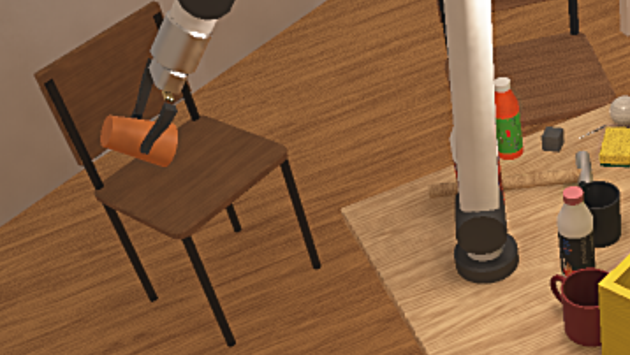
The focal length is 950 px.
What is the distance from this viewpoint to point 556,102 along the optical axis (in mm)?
2625

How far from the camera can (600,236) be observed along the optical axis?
1522mm

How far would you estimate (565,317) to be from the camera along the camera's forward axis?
137.9cm

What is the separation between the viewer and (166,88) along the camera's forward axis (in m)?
1.396
